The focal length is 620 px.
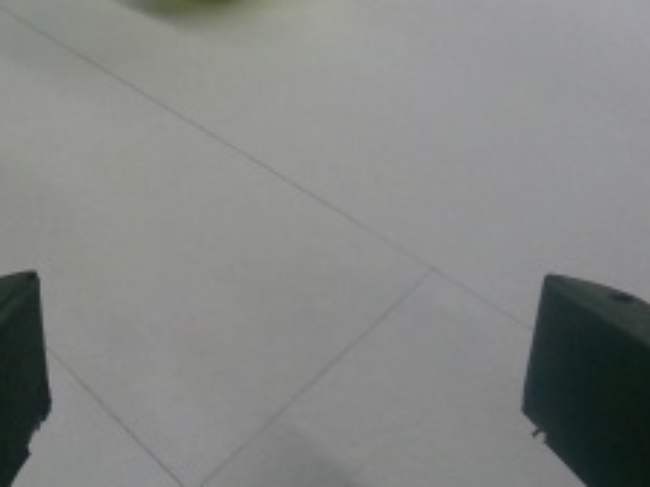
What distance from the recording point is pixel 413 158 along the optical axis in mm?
216

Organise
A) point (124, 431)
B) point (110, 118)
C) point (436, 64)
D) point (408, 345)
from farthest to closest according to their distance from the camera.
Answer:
point (436, 64) > point (110, 118) > point (408, 345) > point (124, 431)

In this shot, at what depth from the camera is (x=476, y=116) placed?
0.238 m

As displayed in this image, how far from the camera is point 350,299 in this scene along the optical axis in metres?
0.169

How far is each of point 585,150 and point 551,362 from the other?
0.503 feet

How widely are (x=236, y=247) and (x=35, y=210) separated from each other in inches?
2.47

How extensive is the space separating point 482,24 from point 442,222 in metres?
0.133

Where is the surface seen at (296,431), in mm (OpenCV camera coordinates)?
(-7, 43, 140)

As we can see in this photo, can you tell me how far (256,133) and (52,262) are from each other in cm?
8.5

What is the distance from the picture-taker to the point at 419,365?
0.157 m

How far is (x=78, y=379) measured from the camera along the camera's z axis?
14.0cm

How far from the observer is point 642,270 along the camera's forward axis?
0.629 feet

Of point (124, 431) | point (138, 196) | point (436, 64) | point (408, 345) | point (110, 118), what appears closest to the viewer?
point (124, 431)

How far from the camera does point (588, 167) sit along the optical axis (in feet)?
0.733

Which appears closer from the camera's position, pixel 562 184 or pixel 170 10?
pixel 562 184

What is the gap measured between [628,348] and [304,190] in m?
0.128

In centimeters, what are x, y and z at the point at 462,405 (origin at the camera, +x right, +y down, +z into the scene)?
(3.2, 3.8, 15.1)

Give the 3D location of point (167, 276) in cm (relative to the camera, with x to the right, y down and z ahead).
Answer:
(-4.3, 0.9, 16.7)

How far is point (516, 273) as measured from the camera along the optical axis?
0.184 m

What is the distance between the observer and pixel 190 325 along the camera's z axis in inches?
6.16

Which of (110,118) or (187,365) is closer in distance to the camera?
(187,365)

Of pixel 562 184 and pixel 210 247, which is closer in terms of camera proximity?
pixel 210 247

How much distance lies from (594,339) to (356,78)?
0.179 metres
